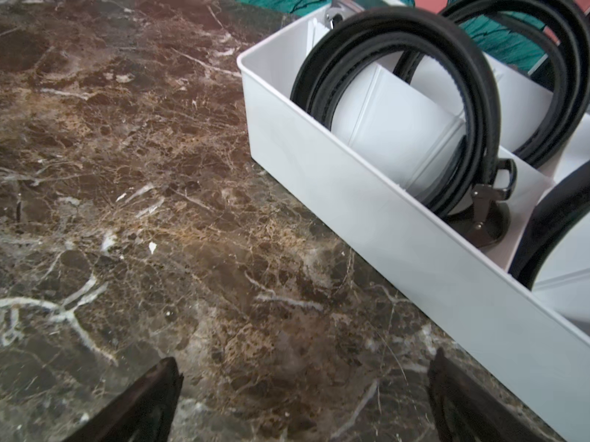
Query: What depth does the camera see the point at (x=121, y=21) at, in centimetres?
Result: 30.2 centimetres.
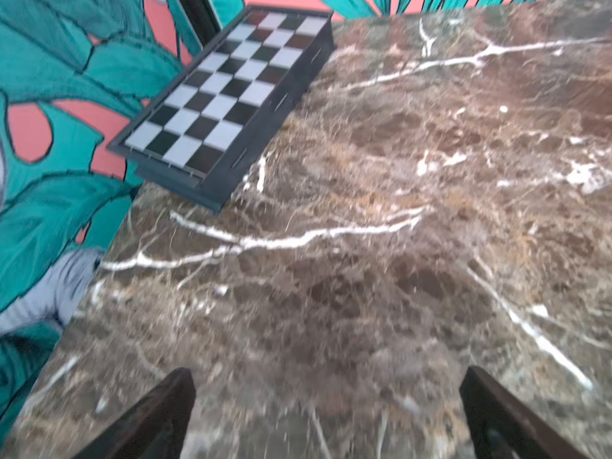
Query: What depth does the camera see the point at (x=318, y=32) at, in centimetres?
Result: 29.4 centimetres.
